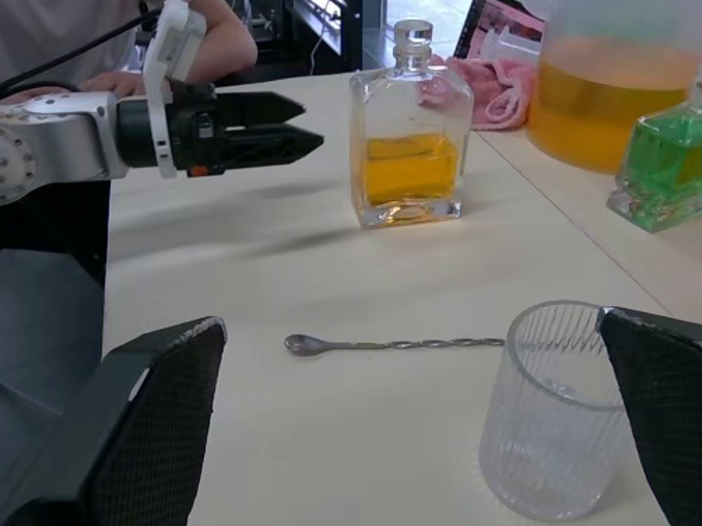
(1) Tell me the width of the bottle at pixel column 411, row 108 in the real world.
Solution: 9.3 centimeters
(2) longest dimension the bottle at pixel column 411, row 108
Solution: 16.0 centimeters
